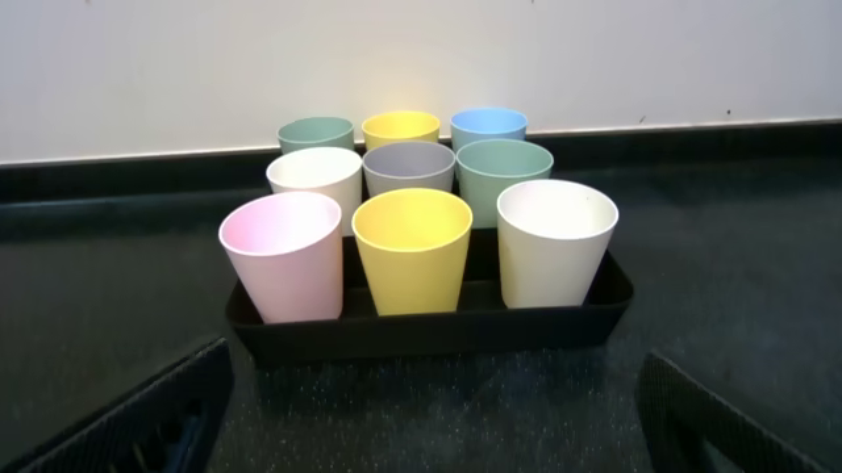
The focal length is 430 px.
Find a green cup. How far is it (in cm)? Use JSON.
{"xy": [501, 163], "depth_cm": 37.3}
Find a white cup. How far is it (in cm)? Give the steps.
Location: (557, 214)
Edge pixels: (557, 180), (557, 305)
Apparent span = 305 - 180 = 125 px
True span ≈ 8.8 cm
Depth = focal length · true span / apparent span = 430 · 8.8 / 125 = 30.3 cm
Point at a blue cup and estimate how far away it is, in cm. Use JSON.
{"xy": [475, 120], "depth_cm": 44.8}
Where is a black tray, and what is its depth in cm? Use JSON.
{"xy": [487, 327], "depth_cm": 27.3}
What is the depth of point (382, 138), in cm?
39.5
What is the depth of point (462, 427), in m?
0.243
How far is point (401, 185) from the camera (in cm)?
32.9
